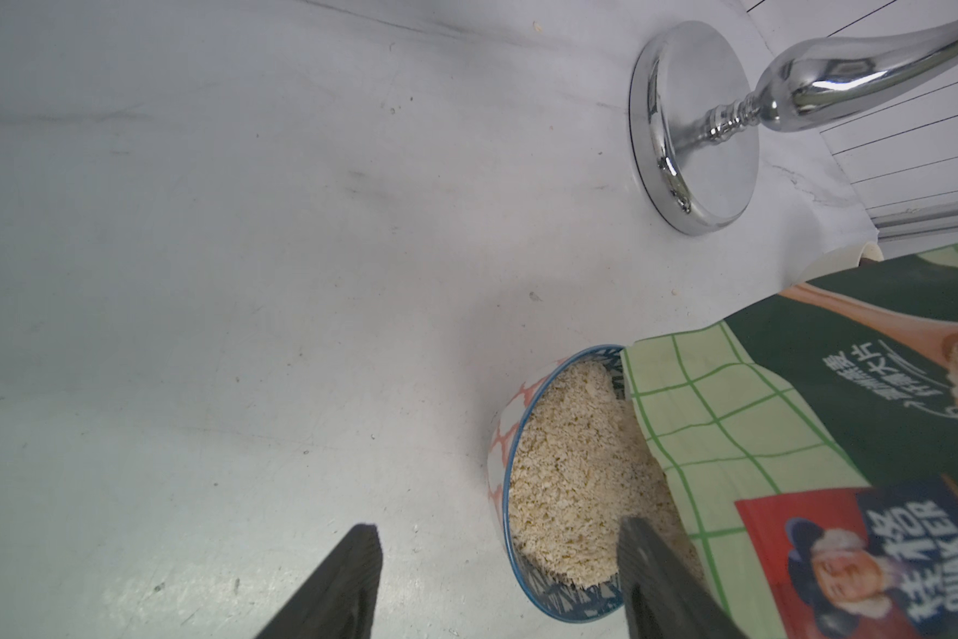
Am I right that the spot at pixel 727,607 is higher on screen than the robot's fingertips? no
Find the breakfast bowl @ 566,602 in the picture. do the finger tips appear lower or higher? higher
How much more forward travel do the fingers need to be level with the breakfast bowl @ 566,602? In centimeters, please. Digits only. 3.3
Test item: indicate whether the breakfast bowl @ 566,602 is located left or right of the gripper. right
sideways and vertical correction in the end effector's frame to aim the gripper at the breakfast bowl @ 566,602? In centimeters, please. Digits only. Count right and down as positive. (3.9, 9.2)
